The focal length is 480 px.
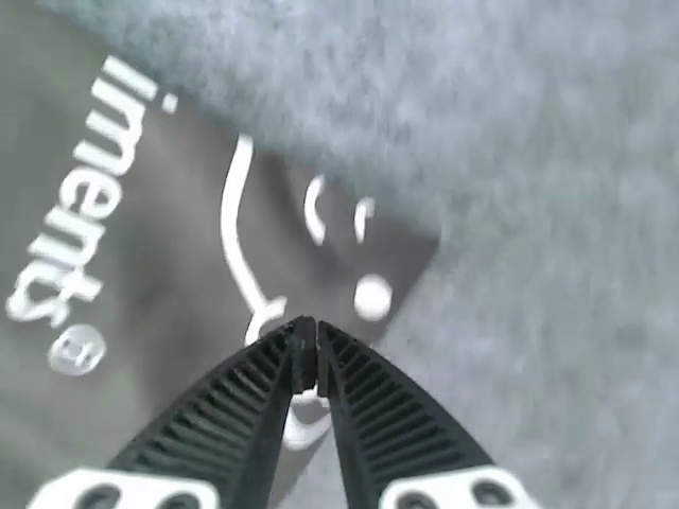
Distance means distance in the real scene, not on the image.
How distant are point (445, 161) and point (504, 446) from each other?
0.352 ft

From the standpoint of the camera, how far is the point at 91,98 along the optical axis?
5.10 inches

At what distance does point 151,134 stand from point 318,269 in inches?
2.41

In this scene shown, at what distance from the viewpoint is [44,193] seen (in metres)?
0.137

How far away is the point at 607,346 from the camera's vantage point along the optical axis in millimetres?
159

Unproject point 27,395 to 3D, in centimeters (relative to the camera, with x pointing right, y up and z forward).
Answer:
(-9.9, -4.3, 14.7)

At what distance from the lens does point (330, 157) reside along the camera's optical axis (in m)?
0.137

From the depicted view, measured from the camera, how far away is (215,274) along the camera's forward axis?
0.486 ft

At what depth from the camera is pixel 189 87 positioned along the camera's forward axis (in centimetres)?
12.9

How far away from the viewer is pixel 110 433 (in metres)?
0.151

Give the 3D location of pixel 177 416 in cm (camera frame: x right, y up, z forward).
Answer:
(-3.3, -3.1, 9.2)

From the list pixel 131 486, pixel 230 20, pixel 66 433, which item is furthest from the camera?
pixel 66 433

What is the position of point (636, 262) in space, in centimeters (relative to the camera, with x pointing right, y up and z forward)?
(8.9, -0.2, 14.9)

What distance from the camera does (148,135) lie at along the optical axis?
0.133 m

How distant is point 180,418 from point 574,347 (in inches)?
4.98

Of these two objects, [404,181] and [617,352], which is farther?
[617,352]

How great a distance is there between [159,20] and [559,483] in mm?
202

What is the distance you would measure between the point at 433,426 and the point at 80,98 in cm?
12.2

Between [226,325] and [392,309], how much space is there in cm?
5.3

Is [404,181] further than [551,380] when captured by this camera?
No

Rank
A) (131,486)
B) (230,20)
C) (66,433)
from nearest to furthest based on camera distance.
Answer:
(131,486) < (230,20) < (66,433)

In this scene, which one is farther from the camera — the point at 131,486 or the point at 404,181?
the point at 404,181

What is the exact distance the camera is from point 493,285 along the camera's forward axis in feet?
0.497
